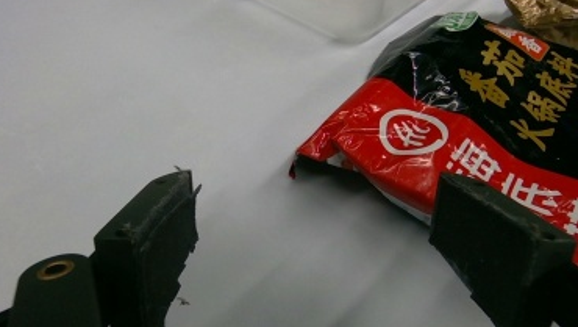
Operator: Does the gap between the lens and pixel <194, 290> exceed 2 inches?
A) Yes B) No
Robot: A)
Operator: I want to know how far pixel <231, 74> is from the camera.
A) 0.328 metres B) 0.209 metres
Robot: B)
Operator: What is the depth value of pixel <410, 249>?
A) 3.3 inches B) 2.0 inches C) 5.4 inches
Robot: C)
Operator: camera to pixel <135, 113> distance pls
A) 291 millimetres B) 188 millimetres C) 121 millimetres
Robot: B)
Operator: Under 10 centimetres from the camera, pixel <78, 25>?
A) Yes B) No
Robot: B)
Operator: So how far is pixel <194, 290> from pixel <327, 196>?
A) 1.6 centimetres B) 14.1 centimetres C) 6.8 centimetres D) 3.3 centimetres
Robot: C)
